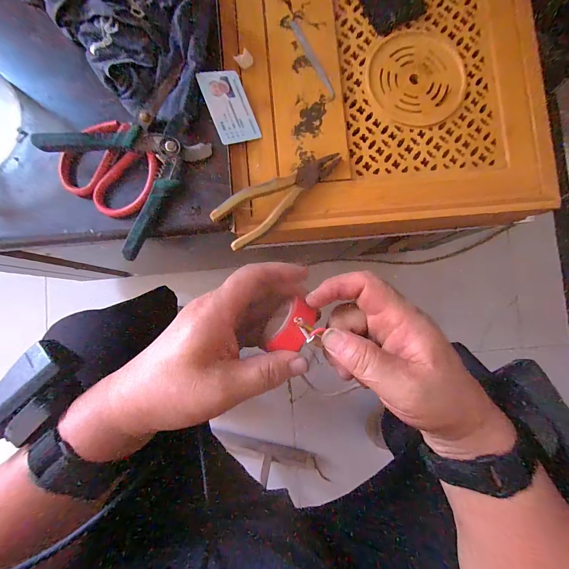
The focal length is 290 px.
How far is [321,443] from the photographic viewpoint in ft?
2.33

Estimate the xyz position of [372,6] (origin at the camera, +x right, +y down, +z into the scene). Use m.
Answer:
(0.118, -0.374, 0.394)

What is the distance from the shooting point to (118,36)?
32.5 cm

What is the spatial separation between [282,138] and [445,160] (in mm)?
213

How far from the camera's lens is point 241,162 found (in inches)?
14.50

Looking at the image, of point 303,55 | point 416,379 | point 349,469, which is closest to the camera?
point 416,379

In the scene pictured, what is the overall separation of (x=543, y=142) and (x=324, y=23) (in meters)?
0.32

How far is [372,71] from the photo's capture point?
1.269 ft

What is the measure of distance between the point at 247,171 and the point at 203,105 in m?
0.09

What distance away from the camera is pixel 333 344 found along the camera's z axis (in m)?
0.20

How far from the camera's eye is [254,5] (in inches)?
15.09

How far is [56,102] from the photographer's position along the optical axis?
1.632 ft

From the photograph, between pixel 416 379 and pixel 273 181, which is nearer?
pixel 416 379

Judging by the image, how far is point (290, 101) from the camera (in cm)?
37.6

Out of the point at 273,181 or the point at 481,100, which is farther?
the point at 481,100

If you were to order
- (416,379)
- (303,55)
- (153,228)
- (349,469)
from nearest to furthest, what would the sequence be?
(416,379)
(153,228)
(303,55)
(349,469)

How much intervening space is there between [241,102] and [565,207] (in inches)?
35.29

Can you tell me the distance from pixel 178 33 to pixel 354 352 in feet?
1.30

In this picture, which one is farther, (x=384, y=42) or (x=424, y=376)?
(x=384, y=42)

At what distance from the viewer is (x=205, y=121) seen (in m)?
0.35

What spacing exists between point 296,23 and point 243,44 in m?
0.08

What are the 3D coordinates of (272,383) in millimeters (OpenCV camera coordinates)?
(-8, 66, 196)

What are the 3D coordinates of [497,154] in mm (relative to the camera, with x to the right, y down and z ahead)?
(277, -169, 382)
